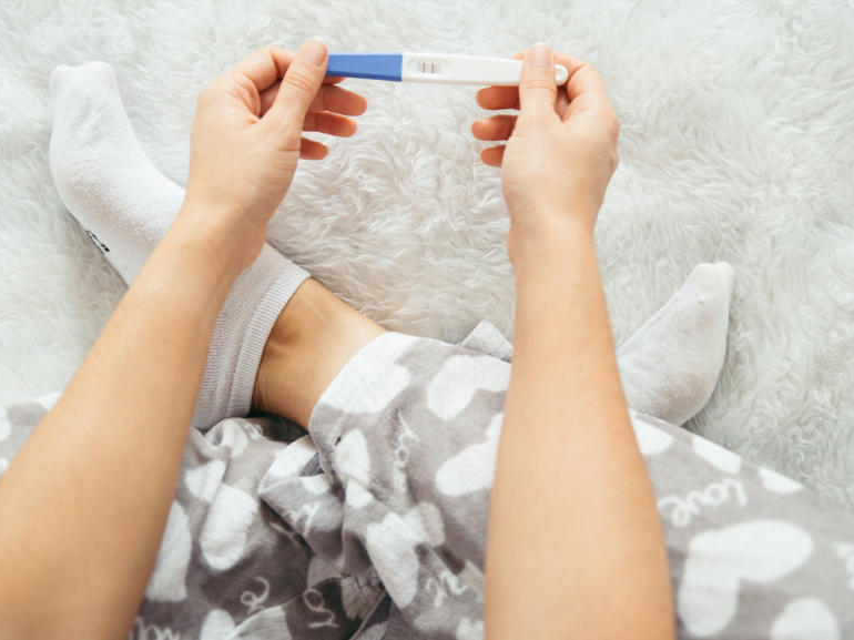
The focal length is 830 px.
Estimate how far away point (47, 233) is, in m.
0.542
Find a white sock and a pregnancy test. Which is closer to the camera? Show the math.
White sock: at (145, 219), depth ≈ 51.5 cm
Pregnancy test: at (429, 68), depth ≈ 44.3 cm
Compare the depths: 44.3 < 51.5
Answer: pregnancy test
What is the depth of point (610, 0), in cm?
54.4
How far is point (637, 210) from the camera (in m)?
0.536
